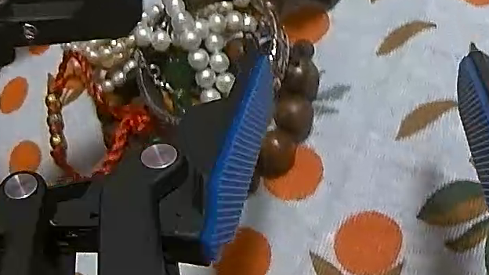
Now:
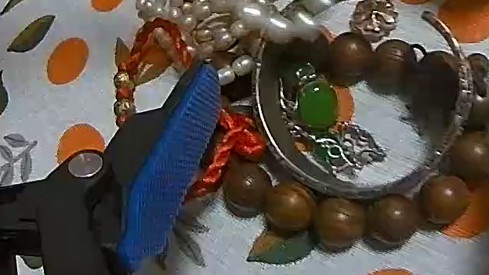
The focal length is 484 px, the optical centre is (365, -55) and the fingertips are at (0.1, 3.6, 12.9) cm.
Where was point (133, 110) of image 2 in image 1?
[59, 123]
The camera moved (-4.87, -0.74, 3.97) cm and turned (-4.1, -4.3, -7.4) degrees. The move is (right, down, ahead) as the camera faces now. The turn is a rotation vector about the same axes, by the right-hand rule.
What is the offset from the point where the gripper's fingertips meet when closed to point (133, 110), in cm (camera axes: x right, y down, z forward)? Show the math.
Match in image 1: (59, 123)
Lens distortion: too large to triangulate
Depth ≈ 14.0 cm
Right of the camera ≈ -7.7 cm
Down from the camera ≈ 5.5 cm
From the fingertips = (right, down, depth) - fingertips = (-7.7, 5.5, 14.0) - (0.1, 3.6, 12.9) = (-7.8, 1.9, 1.1) cm
Would the fingertips close on that exact spot? no
